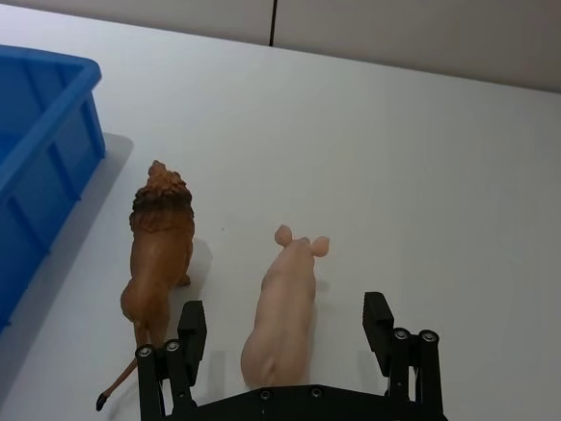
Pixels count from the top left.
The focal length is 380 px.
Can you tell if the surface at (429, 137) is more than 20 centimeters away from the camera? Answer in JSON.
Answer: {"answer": true}
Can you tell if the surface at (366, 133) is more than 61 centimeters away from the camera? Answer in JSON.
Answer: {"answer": false}
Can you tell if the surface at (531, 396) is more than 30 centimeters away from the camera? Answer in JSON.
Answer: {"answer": false}
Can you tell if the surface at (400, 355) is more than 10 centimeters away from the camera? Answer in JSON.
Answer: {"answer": true}
